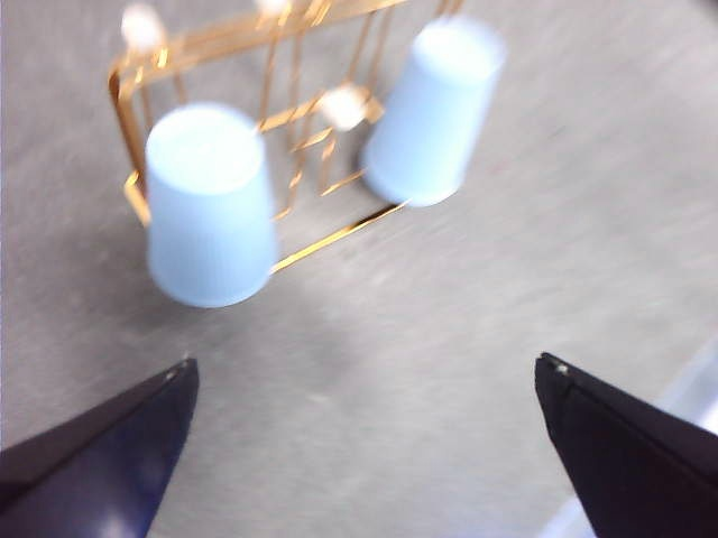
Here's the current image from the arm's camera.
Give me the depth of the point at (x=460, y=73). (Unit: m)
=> From the look of it, the point at (x=460, y=73) is 0.323 m from the camera.
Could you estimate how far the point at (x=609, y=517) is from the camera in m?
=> The picture puts the point at (x=609, y=517) at a depth of 0.065 m.
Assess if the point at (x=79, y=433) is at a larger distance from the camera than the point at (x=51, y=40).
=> no
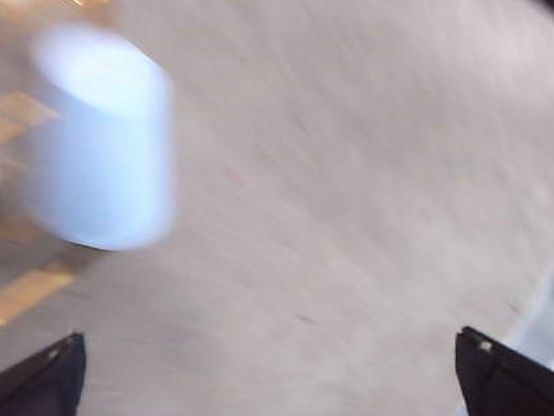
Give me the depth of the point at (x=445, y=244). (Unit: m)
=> From the look of it, the point at (x=445, y=244) is 0.513 m from the camera.
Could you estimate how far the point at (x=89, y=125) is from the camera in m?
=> The picture puts the point at (x=89, y=125) at a depth of 0.316 m.
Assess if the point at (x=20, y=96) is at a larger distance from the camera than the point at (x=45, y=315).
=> yes
